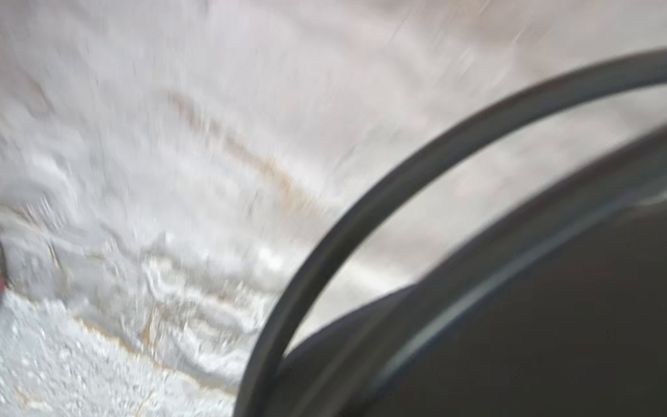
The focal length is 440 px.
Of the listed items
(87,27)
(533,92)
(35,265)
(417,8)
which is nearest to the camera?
(533,92)

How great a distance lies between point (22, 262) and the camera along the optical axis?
9.41 inches

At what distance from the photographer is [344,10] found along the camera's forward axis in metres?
0.311

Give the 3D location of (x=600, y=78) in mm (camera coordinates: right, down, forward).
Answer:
(40, -19, 79)

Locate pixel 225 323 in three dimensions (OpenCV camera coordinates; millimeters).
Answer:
(-65, 64, 258)

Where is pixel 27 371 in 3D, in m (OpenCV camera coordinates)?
(-0.178, 0.089, 0.230)

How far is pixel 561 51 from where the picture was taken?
1.097 feet

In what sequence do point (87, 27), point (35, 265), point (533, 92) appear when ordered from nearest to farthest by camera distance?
point (533, 92) < point (35, 265) < point (87, 27)

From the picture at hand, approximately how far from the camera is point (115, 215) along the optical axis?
10.05 inches

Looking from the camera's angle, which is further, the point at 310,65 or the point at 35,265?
the point at 310,65

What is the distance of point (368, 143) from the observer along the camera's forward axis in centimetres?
29.6

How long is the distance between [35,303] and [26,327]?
1.4cm

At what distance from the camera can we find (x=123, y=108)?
10.55 inches

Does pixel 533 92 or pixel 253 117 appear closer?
pixel 533 92

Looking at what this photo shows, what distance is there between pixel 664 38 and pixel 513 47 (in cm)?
10.3

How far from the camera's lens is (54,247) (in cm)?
24.4

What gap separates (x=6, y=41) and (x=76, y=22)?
4.8 centimetres

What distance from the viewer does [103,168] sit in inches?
10.18

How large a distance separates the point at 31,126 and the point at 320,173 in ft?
0.621

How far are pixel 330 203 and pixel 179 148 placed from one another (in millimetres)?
101

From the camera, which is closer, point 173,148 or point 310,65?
point 173,148

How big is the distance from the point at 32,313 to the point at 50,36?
17.1 cm

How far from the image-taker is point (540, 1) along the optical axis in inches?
13.36
